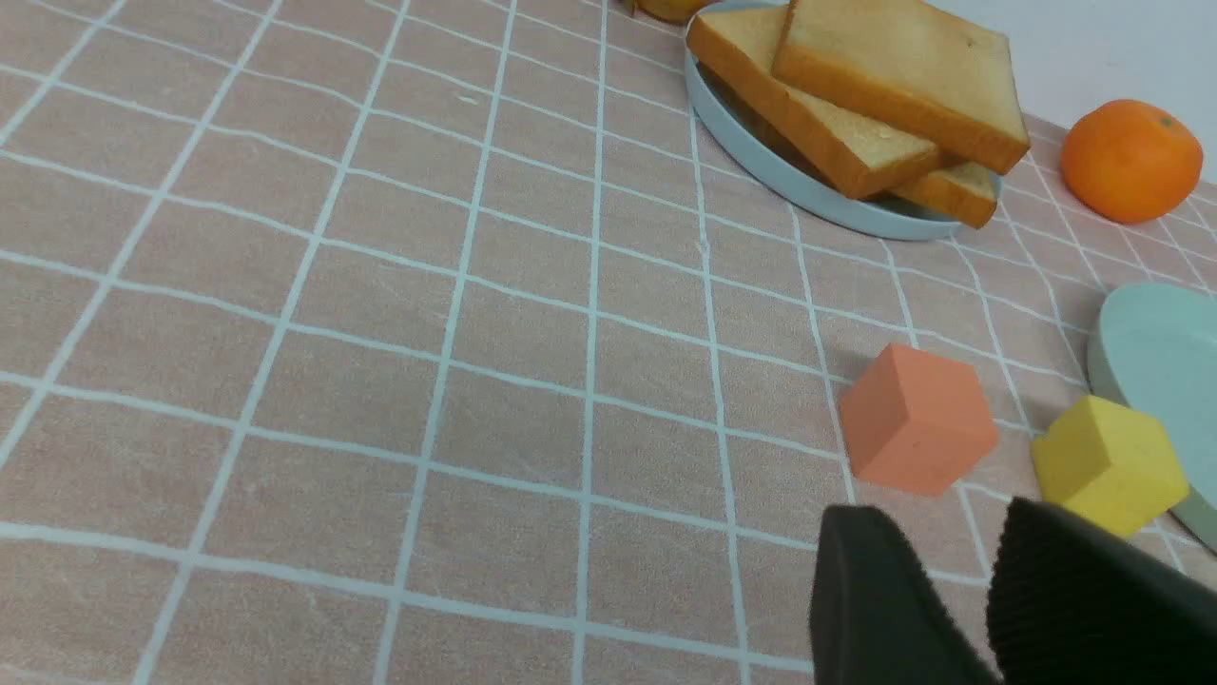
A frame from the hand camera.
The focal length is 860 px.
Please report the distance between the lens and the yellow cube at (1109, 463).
approx. 31.0 cm
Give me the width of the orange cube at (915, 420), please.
approx. 5.5 cm
